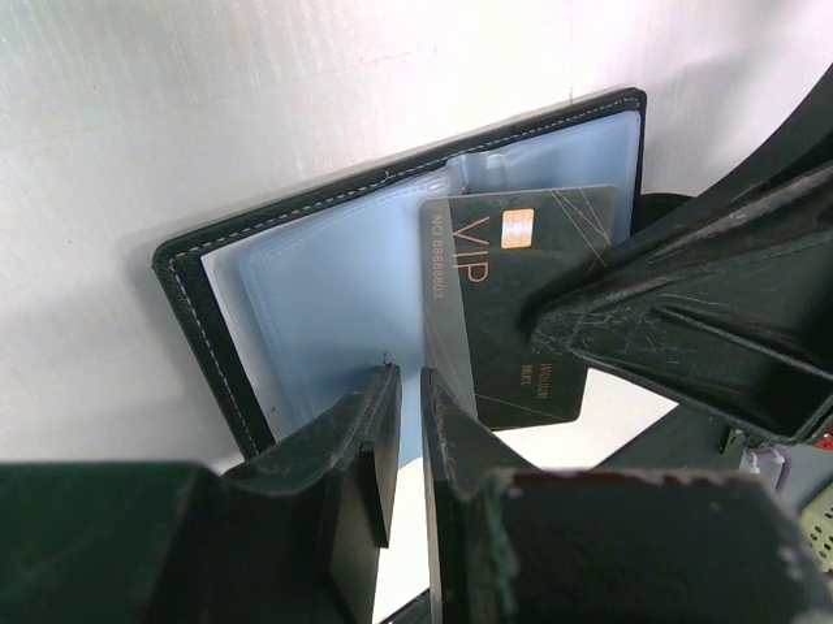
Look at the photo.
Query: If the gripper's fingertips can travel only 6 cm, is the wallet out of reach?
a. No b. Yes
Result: a
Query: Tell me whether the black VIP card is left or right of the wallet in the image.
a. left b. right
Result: b
